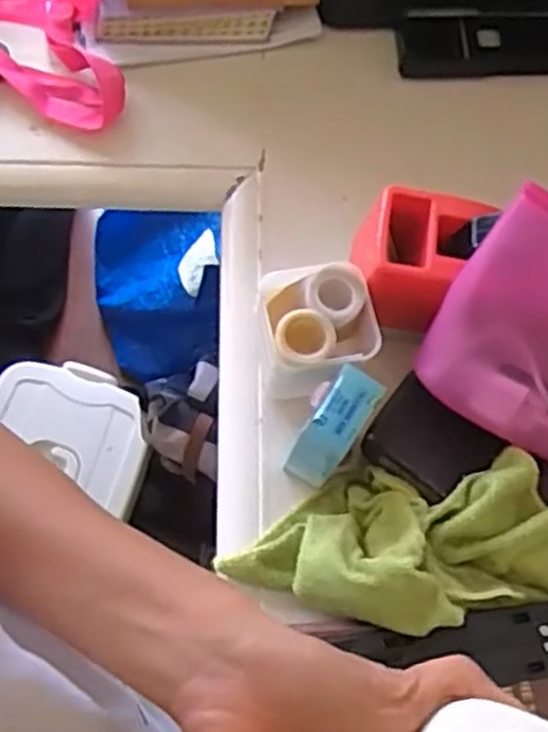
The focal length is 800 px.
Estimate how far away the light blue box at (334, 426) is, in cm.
56.6
